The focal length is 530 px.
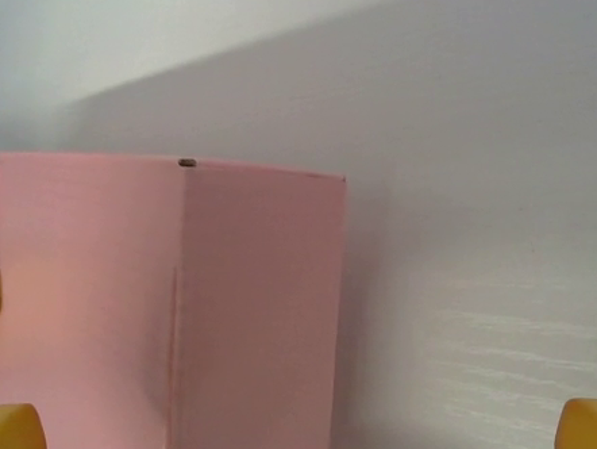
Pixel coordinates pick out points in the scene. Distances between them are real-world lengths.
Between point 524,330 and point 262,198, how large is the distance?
0.066 metres

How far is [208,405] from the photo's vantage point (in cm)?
9.9

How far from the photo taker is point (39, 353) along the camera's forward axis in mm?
134

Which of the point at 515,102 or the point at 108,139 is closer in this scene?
the point at 515,102

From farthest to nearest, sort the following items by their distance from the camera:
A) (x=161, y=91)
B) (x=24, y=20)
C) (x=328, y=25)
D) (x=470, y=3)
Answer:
(x=24, y=20)
(x=161, y=91)
(x=328, y=25)
(x=470, y=3)

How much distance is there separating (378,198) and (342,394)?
5.5cm

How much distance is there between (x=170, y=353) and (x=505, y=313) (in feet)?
0.247

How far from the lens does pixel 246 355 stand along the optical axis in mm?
105

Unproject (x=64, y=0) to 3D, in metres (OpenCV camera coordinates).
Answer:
(-0.104, -0.100, 0.233)

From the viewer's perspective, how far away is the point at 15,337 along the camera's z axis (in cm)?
14.5

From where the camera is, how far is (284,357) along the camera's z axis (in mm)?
112

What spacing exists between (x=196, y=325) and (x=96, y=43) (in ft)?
0.547

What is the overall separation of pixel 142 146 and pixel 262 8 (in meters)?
0.070

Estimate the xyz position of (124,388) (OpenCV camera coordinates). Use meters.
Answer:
(-0.035, 0.033, 0.105)

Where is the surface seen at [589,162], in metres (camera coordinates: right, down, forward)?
(0.062, -0.013, 0.111)

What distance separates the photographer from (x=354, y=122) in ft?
0.476

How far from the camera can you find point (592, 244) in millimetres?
111

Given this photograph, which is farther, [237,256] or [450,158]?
[450,158]

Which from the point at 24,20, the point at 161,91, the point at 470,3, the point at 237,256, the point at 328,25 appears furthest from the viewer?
the point at 24,20

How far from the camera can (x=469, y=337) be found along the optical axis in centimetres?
12.6

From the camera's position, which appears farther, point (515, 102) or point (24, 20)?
point (24, 20)

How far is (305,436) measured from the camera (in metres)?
0.120

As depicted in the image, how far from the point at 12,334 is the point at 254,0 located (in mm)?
123
